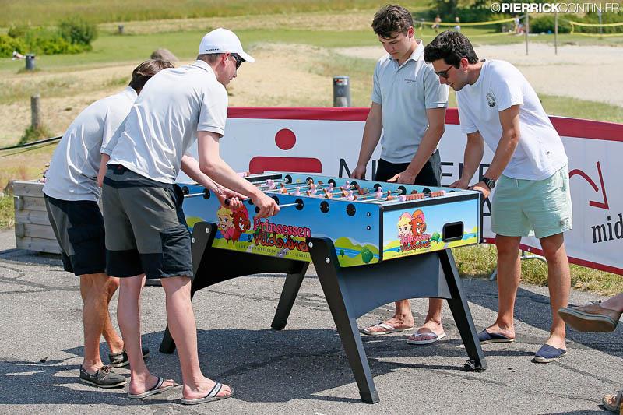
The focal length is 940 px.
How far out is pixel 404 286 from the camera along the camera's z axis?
5.54 m

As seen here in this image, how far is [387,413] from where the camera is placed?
16.5 ft

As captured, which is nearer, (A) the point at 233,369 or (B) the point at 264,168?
(A) the point at 233,369

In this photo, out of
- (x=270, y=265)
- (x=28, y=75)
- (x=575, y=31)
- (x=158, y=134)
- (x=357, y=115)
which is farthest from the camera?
(x=575, y=31)

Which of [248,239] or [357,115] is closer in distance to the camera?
[248,239]

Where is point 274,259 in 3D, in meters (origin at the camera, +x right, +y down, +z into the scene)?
(-0.24, 0.33, 6.00)

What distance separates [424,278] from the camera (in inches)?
221

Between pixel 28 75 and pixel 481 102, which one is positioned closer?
pixel 481 102

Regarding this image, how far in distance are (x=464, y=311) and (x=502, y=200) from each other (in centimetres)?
87

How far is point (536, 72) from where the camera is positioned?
3347cm

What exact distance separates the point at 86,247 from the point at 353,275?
1.57 metres

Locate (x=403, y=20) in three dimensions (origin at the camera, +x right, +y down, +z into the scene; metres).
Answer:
(0.60, -1.23, 6.18)

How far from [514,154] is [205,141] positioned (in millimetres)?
2182

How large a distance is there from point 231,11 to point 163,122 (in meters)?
75.9

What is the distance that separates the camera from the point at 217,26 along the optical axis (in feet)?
246

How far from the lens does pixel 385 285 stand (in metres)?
5.46

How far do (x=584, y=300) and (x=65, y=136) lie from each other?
4.26 m

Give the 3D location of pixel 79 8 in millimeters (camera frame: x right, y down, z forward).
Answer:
(-18157, -15572, 73188)

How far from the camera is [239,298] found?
7.63 m

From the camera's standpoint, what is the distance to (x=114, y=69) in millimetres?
33000

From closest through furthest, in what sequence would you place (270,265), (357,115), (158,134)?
(158,134) < (270,265) < (357,115)

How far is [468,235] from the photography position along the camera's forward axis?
218 inches

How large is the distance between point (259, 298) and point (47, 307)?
1.67m
